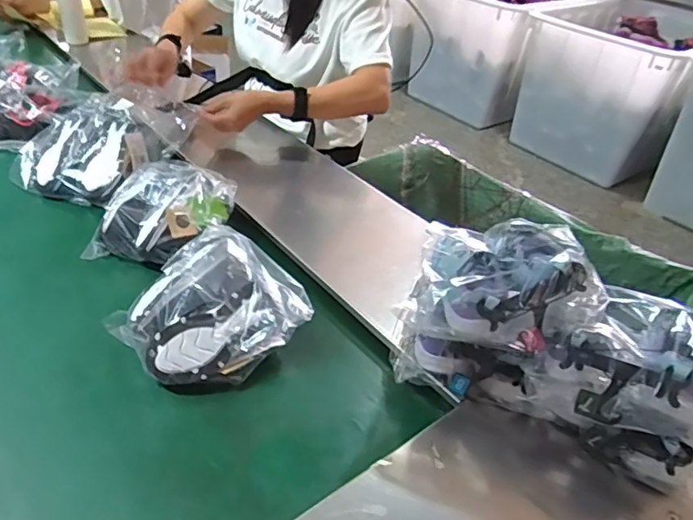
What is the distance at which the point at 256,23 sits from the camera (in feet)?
3.932

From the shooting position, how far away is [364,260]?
130.4 centimetres

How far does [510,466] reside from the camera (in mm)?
676

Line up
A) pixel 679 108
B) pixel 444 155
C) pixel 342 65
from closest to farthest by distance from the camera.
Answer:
pixel 342 65, pixel 444 155, pixel 679 108

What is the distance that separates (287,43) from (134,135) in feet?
1.351

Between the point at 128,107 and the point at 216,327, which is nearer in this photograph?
the point at 216,327

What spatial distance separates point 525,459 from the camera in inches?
26.15

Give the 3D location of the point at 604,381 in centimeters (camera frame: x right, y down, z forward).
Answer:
(24.7, 11.8, 54.5)

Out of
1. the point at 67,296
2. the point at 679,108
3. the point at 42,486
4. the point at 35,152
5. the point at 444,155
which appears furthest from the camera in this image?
the point at 679,108

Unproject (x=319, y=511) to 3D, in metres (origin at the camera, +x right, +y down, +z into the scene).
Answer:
(-0.026, 0.237, 0.509)

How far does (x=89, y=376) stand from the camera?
62.6 cm

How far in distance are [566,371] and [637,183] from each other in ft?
7.564

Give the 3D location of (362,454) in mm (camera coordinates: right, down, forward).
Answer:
(17, 212, 594)

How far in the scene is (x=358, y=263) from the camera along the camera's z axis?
131.0 cm

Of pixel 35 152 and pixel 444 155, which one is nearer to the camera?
pixel 35 152

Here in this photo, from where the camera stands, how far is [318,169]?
1245mm

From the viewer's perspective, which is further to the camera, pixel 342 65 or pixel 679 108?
pixel 679 108

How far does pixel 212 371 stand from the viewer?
0.625 m

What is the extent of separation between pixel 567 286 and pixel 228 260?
39.9 centimetres

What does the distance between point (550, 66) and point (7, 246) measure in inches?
98.48

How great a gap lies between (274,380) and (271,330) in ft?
0.214

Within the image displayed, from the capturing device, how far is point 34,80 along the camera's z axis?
46.49 inches

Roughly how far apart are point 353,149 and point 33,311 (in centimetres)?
85.5
